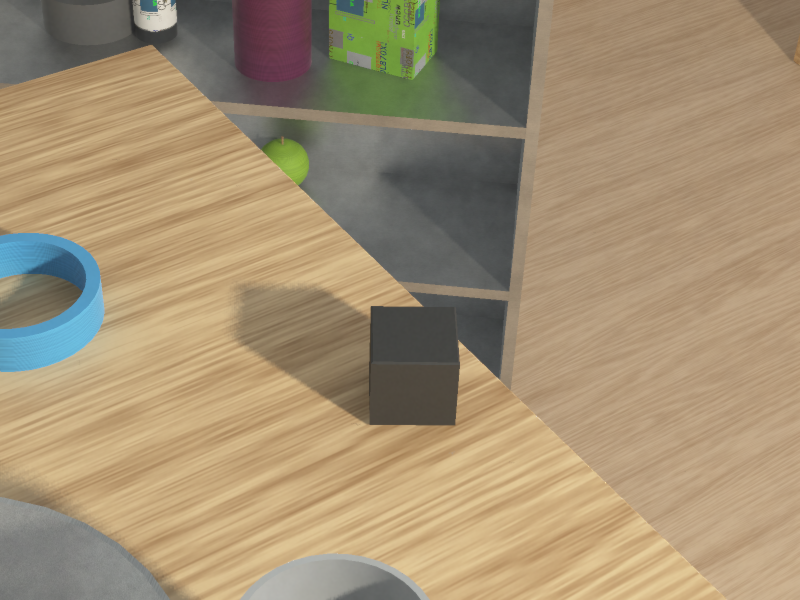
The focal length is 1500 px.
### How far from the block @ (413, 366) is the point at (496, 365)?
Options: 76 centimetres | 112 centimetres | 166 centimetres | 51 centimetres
112 centimetres

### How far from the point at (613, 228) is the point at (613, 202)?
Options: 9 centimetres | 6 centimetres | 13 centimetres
6 centimetres

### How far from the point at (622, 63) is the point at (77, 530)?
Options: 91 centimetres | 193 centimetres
193 centimetres

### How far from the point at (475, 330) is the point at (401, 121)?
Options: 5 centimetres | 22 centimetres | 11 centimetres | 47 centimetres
47 centimetres

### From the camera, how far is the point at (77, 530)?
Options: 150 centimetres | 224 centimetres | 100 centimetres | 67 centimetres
67 centimetres

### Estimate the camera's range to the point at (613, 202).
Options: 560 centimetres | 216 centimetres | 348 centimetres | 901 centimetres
216 centimetres

